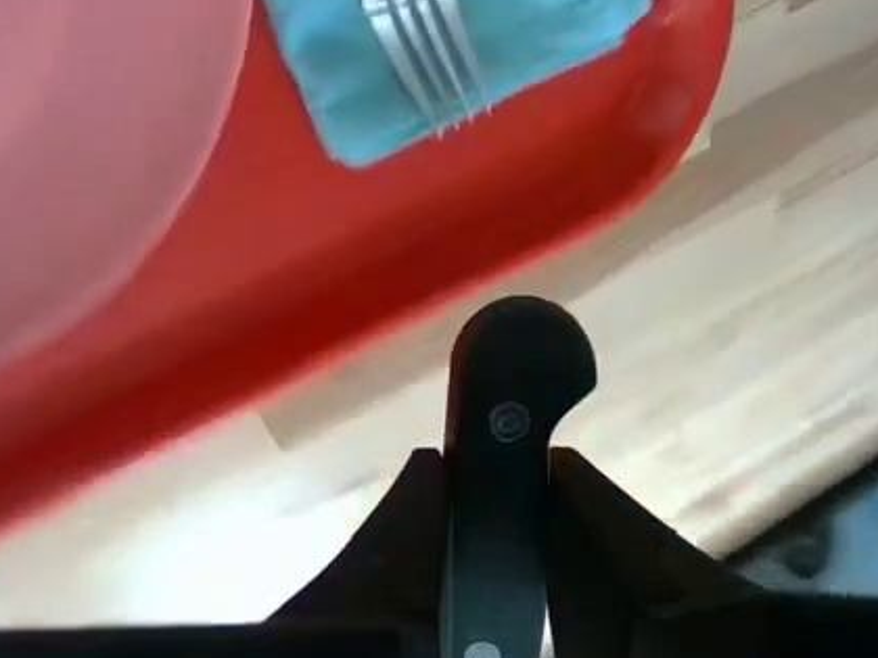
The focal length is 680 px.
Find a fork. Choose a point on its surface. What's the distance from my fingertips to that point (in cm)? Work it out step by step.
Where the fingertips would meet: pixel (491, 475), depth ≈ 10.9 cm
Fork: pixel (427, 55), depth ≈ 21.0 cm
Ahead = object depth − fingertip depth = 21.0 − 10.9 = 10.1 cm
Right of the fingertips ≈ -1.0 cm
Down from the fingertips ≈ -11.3 cm
Total distance = √(ahead² + right² + down²) = √(10.1² + (-1.0)² + (-11.3)²) = 15.2 cm
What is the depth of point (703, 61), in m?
0.254
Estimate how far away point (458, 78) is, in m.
0.218
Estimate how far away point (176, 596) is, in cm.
30.6
